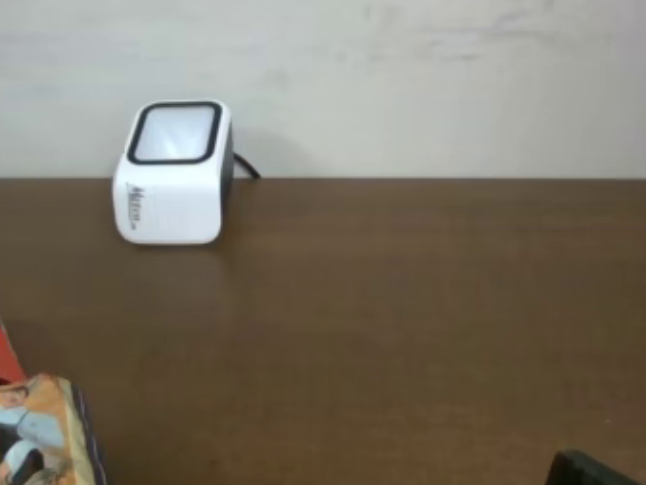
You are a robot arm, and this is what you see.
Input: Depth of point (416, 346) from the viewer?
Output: 400 millimetres.
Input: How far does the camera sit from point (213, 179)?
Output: 494 millimetres.
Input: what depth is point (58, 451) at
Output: 242 millimetres.
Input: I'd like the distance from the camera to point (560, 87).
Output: 588 millimetres.
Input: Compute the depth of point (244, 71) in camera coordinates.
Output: 591 millimetres.
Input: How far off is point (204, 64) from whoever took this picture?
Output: 590 millimetres.
